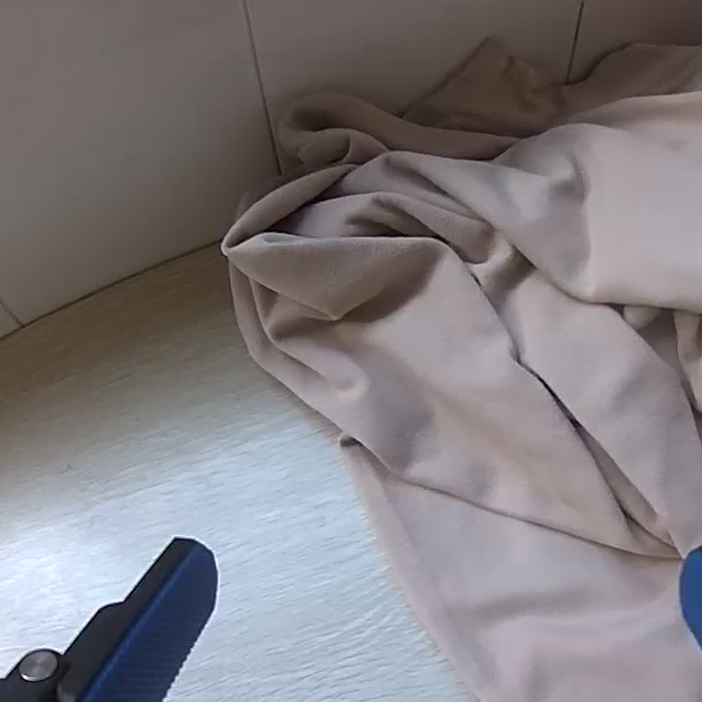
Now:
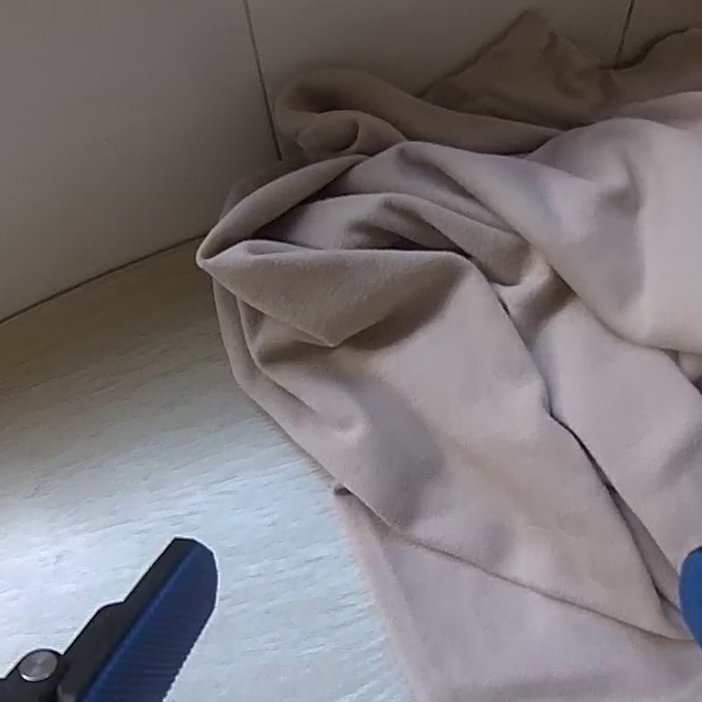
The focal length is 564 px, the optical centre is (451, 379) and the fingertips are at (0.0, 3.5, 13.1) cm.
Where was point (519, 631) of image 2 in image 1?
[503, 554]
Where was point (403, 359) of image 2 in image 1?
[393, 328]
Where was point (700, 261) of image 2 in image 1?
[634, 231]
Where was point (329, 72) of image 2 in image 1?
[323, 96]
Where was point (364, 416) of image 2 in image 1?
[363, 376]
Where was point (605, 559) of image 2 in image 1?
[570, 483]
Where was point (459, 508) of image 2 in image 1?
[446, 451]
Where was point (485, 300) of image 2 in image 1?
[460, 276]
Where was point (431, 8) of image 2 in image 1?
[406, 41]
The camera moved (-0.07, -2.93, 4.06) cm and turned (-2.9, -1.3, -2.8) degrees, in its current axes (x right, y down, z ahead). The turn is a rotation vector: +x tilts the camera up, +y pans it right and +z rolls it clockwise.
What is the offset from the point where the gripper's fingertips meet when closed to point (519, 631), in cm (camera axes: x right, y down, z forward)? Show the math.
Match in image 1: (503, 554)
Lens distortion: too large to triangulate
Depth by eye: about 19.1 cm
Right of the camera: about 2.5 cm
Down from the camera: about 9.2 cm
Offset = (right, down, depth) - fingertips = (2.5, 9.2, 19.1) - (0.0, 3.5, 13.1) = (2.5, 5.7, 6.0) cm
Would the fingertips close on that exact spot? no
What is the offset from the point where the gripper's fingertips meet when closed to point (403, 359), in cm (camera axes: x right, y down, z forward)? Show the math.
Match in image 1: (393, 328)
Lens distortion: small
Without the rotation = (393, 328) rotated by (2.9, 1.3, 2.8) degrees = (409, 297)
Disparity in y = 297 - 359 = -62 px
Pixels from centre = 297 - 379 = -82 px
Depth = (focal length * move down - pixels from centre * move ahead) / disparity = (564 * (-2.93) - (-82) * 4.06) / (-62) = (-1652.52 - (-332.92)) / (-62) = -1319.6 / (-62) = 21.3 cm
Right of the camera = (x - centre x) * depth / focal length = (403 - 451) * 21.3 / 564 = -1.8 cm
Down from the camera = (y - centre y) * depth / focal length = (359 - 379) * 21.3 / 564 = -0.8 cm
Offset = (right, down, depth) - fingertips = (-1.8, -0.8, 21.3) - (0.0, 3.5, 13.1) = (-1.8, -4.3, 8.2) cm
Would the fingertips close on that exact spot? no
